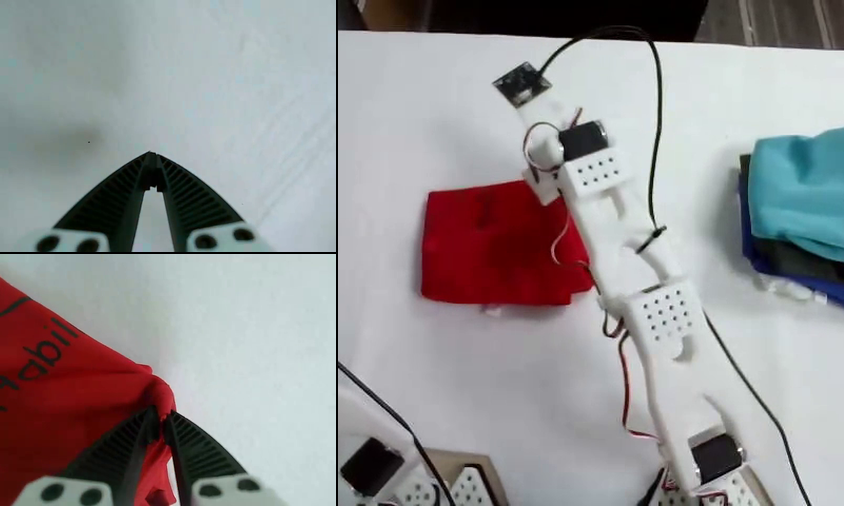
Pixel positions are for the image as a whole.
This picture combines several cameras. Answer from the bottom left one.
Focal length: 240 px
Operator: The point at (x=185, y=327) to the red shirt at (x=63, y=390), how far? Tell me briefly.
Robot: 8.6 centimetres or so.
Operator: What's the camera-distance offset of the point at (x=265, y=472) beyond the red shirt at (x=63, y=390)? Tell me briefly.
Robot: 2.9 centimetres farther.
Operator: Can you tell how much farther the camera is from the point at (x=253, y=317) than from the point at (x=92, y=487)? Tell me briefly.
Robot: 8.9 centimetres, approximately.
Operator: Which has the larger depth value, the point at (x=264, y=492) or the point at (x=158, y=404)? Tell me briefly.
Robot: The point at (x=158, y=404) lies farther out.
